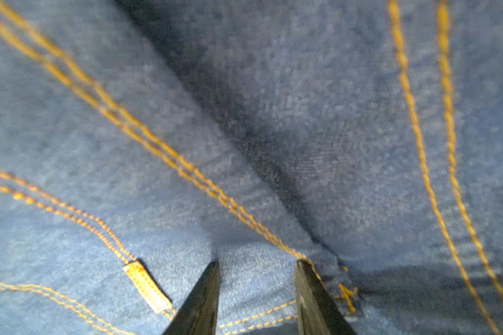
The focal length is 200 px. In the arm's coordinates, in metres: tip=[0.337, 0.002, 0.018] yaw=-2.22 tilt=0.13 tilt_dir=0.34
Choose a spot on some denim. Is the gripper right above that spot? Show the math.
Denim: pixel (256, 73)
Where the gripper would land: (257, 270)
Offset right in the image ≈ 0.001 m
Offset up in the image ≈ 0.082 m
Image right, in the arm's axes = (cos(yaw), sin(yaw)) = (cos(-2.22), sin(-2.22)) = (-0.605, -0.797)
Image up, in the arm's axes = (-sin(yaw), cos(yaw)) = (0.797, -0.605)
Move = offset right × image right + offset up × image up = 0.001 × (-0.605, -0.797) + 0.082 × (0.797, -0.605) = (0.065, -0.050) m
New position = tip + move = (0.337, 0.002) + (0.065, -0.050) = (0.402, -0.048) m
Distance to move = √(0.065² + (-0.050)²) = 0.082 m
Lined up (within 0.02 m)? 0.082 ≥ 0.02, so no
